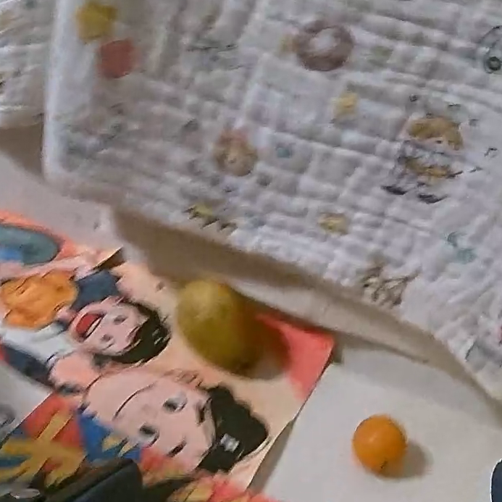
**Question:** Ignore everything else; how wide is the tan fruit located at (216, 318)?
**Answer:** Something like 6.6 cm.

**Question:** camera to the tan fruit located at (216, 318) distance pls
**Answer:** Somewhere near 35.8 cm.

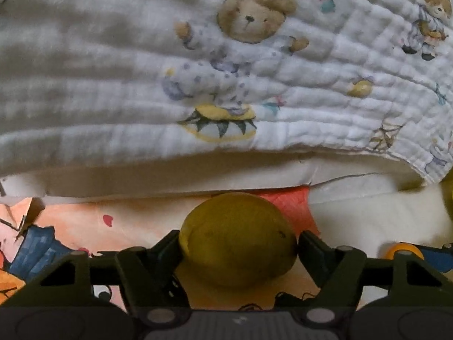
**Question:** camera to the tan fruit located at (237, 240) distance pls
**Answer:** Somewhere near 12.6 cm.

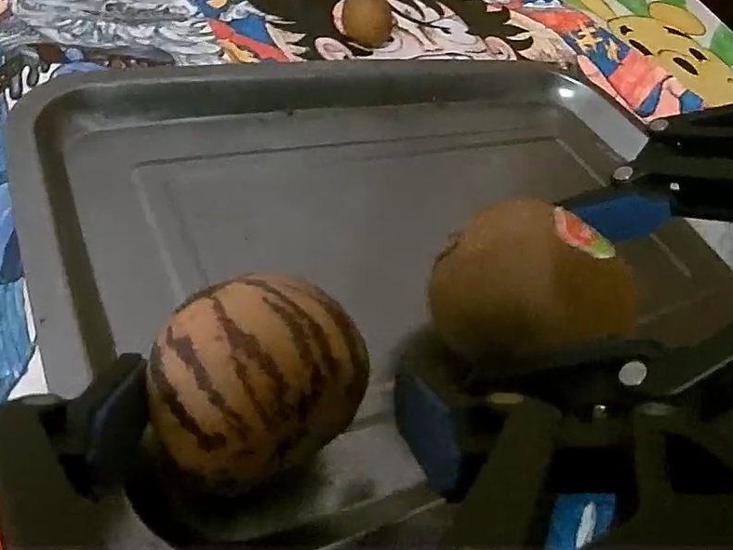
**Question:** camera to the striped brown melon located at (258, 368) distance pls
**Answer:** Somewhere near 13.8 cm.

